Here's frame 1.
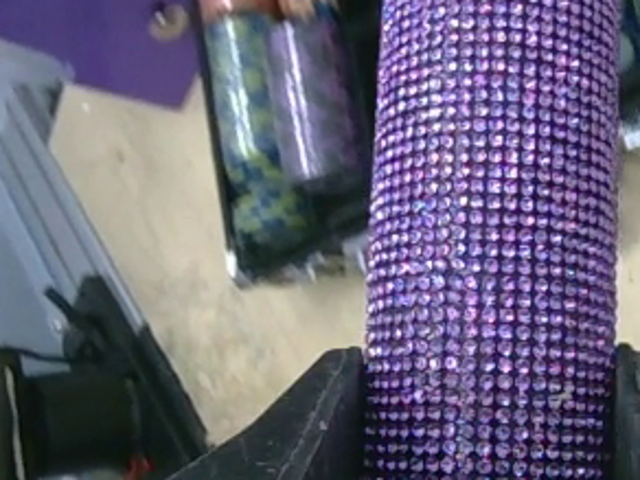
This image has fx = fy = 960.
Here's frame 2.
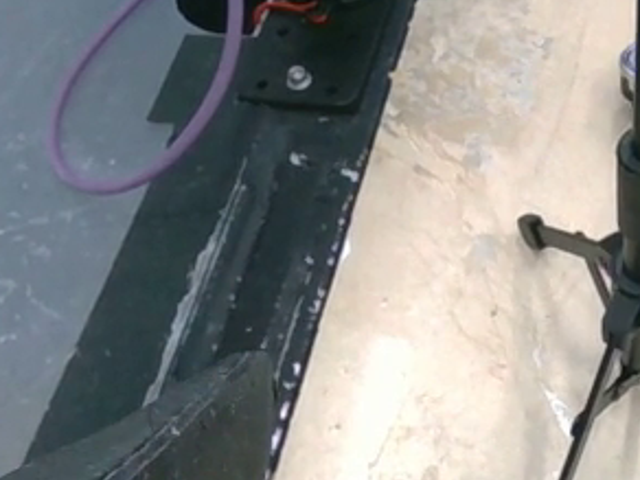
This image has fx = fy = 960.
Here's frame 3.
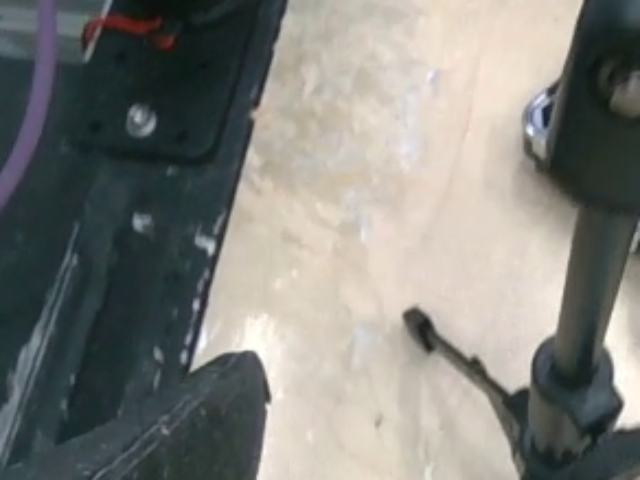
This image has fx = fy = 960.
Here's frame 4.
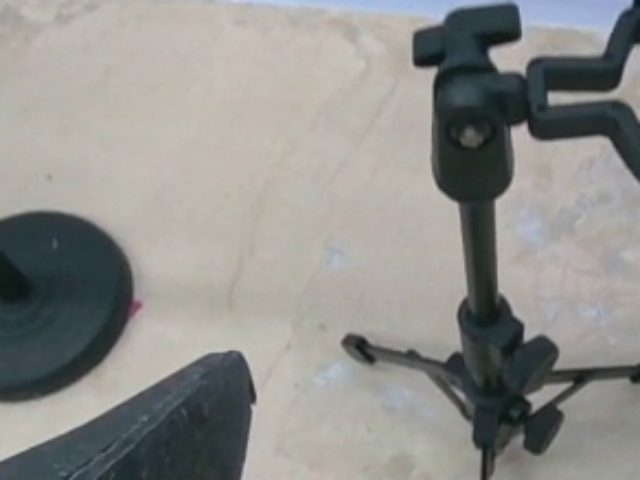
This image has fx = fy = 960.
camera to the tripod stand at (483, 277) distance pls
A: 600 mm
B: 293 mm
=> B
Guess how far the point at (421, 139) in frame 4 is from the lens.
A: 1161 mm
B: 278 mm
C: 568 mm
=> C
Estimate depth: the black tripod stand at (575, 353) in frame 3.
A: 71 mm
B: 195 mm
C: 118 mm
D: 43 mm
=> B
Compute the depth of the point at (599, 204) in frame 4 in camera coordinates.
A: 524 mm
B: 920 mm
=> A
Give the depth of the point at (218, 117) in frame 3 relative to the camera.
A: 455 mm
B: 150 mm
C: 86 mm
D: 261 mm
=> A
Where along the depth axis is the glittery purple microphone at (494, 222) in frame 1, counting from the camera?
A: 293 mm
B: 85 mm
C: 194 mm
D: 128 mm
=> D
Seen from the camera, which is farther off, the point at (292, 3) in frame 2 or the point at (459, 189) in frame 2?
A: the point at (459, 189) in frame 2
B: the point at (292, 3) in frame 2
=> B
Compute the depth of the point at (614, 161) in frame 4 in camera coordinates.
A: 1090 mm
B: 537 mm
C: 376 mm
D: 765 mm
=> B
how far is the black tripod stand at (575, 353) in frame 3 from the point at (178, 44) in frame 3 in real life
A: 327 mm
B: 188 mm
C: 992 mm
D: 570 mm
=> A
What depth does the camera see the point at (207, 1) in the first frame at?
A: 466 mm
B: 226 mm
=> A
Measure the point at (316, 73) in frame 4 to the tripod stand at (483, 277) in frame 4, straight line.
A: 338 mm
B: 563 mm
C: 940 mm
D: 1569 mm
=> A
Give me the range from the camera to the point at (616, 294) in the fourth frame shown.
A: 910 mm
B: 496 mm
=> B
